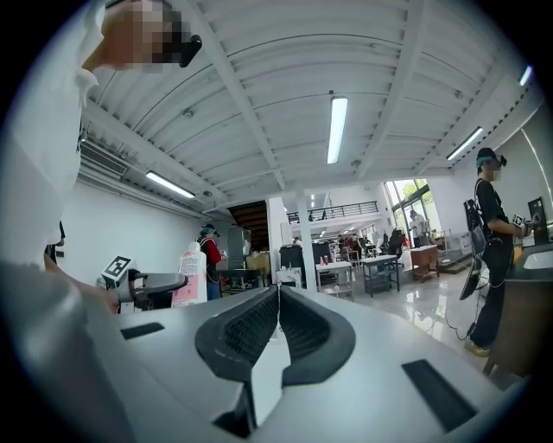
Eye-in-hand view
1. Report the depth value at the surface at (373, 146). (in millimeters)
1851 millimeters
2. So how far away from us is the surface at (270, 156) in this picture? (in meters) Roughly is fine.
2.11 meters
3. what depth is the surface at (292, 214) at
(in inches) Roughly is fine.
221 inches
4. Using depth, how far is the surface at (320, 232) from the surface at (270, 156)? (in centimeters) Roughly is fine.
416 centimeters
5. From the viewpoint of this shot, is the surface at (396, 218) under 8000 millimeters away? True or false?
true
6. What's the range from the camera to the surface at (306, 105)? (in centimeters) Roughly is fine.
134 centimeters
